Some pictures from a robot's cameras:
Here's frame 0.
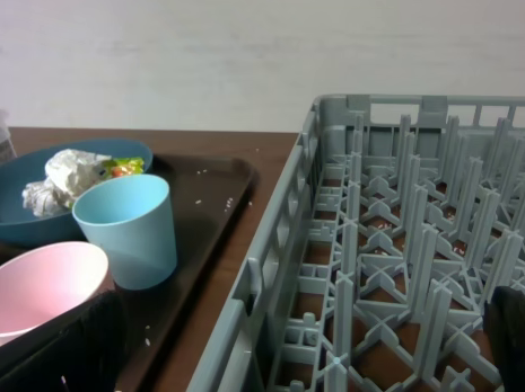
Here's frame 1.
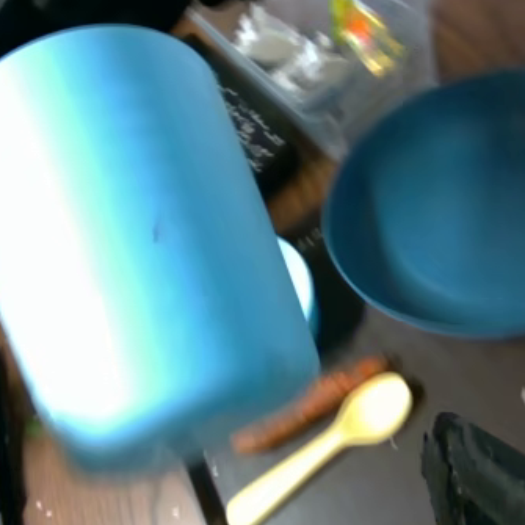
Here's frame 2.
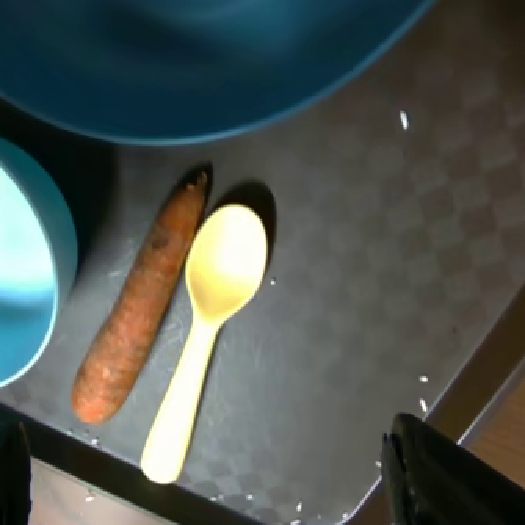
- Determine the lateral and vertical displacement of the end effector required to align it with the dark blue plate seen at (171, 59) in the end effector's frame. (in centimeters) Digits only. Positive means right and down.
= -1, -7
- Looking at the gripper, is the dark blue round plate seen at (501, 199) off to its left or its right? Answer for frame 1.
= right
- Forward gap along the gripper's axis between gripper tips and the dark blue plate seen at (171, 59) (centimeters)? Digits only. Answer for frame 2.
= 14
